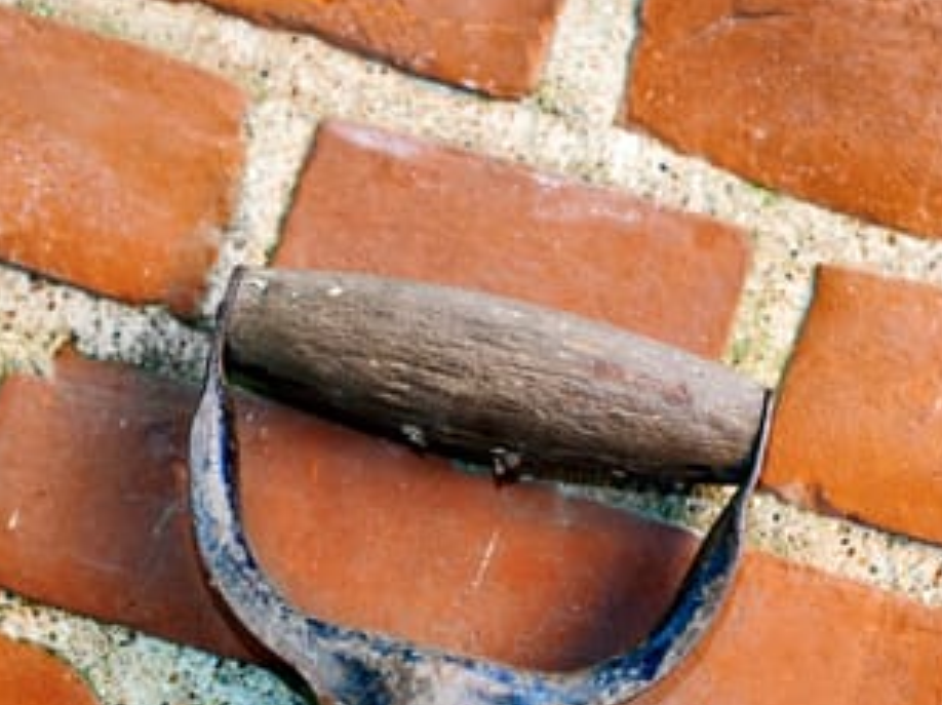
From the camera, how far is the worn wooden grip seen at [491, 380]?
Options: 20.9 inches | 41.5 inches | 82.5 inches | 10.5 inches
20.9 inches
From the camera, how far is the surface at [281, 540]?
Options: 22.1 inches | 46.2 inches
22.1 inches
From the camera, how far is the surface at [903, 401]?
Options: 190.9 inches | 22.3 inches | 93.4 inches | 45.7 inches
22.3 inches
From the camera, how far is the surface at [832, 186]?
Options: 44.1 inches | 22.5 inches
22.5 inches
